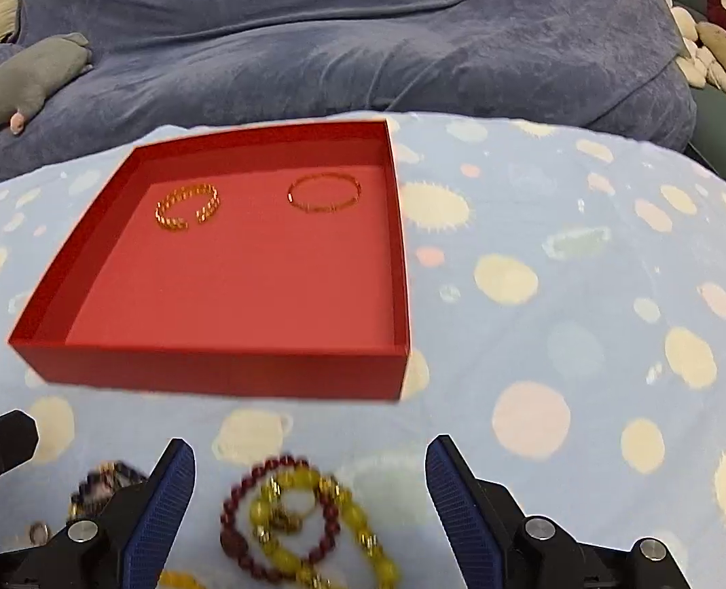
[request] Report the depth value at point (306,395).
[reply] 21.9 cm
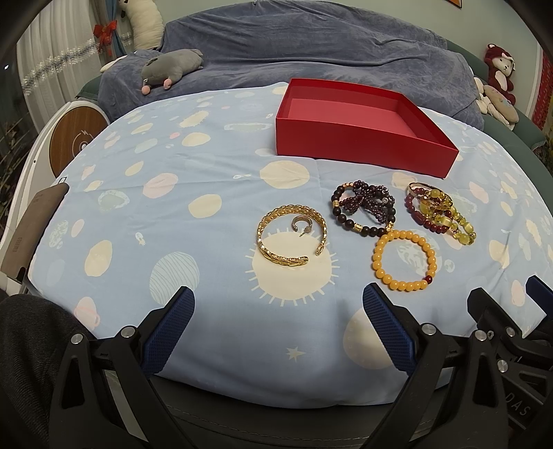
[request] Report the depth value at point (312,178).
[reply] 22.3 cm
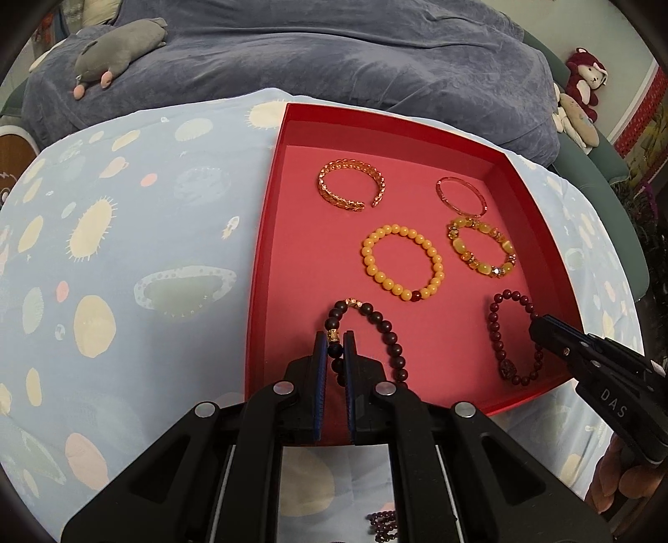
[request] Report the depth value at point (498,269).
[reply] 19.3 cm
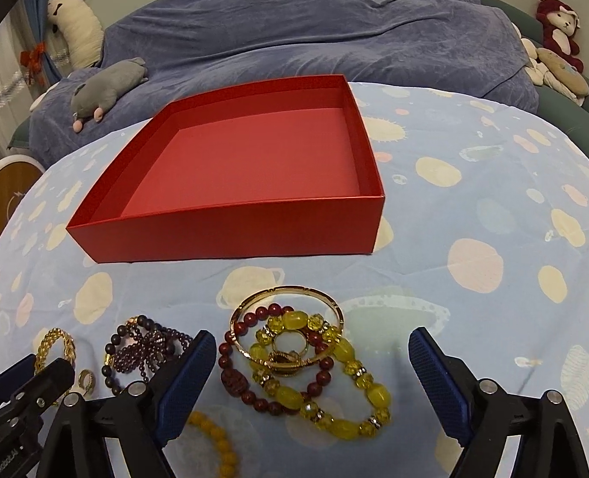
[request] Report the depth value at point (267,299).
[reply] 15.7 cm
